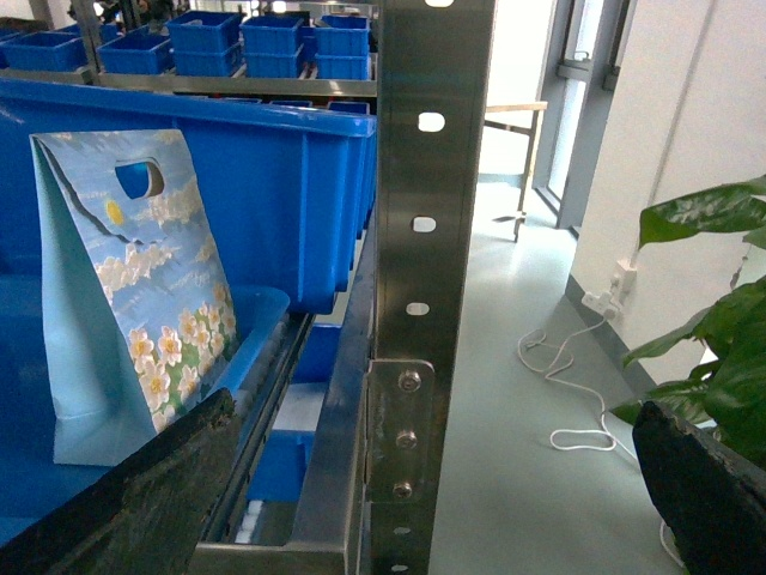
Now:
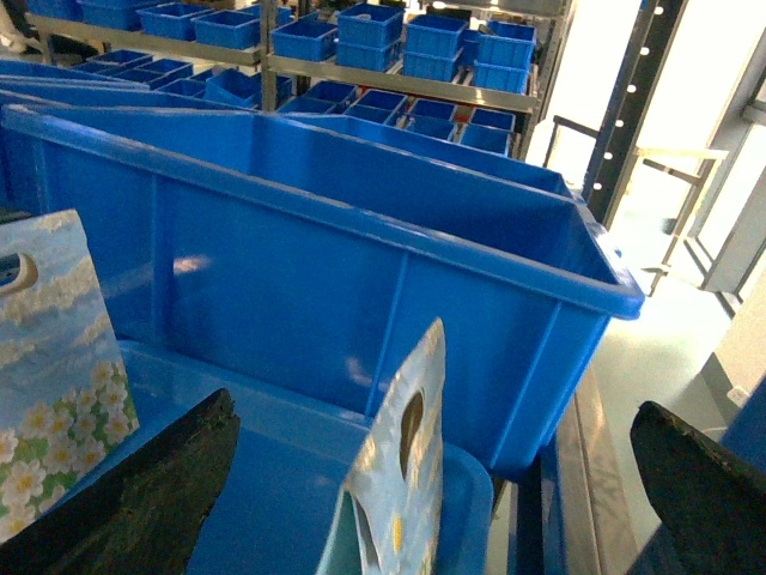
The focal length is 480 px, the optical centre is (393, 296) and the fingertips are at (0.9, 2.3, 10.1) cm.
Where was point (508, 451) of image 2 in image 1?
[310, 282]
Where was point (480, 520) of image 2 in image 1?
[274, 315]
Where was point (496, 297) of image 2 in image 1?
[259, 145]
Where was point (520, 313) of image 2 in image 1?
[280, 156]
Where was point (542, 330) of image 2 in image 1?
[300, 162]
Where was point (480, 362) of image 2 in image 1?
[264, 205]
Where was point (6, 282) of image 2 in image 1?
out of view
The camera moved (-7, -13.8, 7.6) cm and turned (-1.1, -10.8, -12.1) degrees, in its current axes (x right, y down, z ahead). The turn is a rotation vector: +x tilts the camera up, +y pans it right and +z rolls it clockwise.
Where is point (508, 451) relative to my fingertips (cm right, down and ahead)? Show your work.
Match in image 1: (310, 282)
Lens distortion: small
With the camera's turn undone = (310, 282) rotated by (1.1, 10.8, 12.1) degrees = (406, 266)
Shift in y = 266 - 451 = -185 px
Pixels from centre = 266 - 296 = -30 px
Depth = (focal length * move down - pixels from centre * move ahead) / shift = (480 * (-13.8) - (-30) * 7.6) / (-185) = (-6624 - (-228)) / (-185) = -6396 / (-185) = 34.6 cm
Right of the camera = (x - centre x) * depth / focal length = (508 - 393) * 34.6 / 480 = 8.3 cm
Down from the camera = (y - centre y) * depth / focal length = (451 - 296) * 34.6 / 480 = 11.2 cm
Offset = (right, down, depth) - fingertips = (8.3, 11.2, 34.6) - (0.9, 2.3, 10.1) = (7.4, 8.9, 24.5) cm
Between the fingers? no
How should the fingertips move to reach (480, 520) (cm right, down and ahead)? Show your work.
Match in image 1: (274, 315)
Lens distortion: small
With the camera's turn undone = (274, 315) rotated by (1.1, 10.8, 12.1) degrees = (366, 290)
Shift in y = 290 - 520 = -230 px
Pixels from centre = 290 - 296 = -6 px
Depth = (focal length * move down - pixels from centre * move ahead) / shift = (480 * (-13.8) - (-6) * 7.6) / (-230) = (-6624 - (-45.6)) / (-230) = -6578.4 / (-230) = 28.6 cm
Right of the camera = (x - centre x) * depth / focal length = (480 - 393) * 28.6 / 480 = 5.2 cm
Down from the camera = (y - centre y) * depth / focal length = (520 - 296) * 28.6 / 480 = 13.3 cm
Offset = (right, down, depth) - fingertips = (5.2, 13.3, 28.6) - (0.9, 2.3, 10.1) = (4.3, 11.0, 18.5) cm
Between the fingers? no
